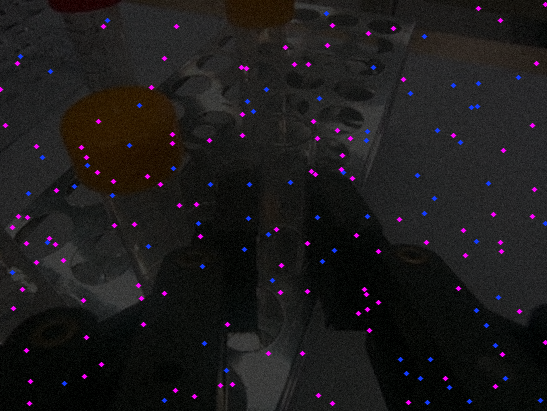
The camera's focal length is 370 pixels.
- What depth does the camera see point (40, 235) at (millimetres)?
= 203
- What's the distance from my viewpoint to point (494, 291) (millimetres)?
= 188
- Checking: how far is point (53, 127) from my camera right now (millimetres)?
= 266
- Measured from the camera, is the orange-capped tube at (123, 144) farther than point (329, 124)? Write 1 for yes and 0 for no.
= 0
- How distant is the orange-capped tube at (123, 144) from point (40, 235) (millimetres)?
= 179
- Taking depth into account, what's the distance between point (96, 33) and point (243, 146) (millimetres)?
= 60
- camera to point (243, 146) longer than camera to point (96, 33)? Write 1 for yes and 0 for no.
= 1
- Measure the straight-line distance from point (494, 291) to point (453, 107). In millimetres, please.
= 160
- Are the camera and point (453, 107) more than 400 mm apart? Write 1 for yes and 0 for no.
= 0
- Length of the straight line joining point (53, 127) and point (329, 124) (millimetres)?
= 219
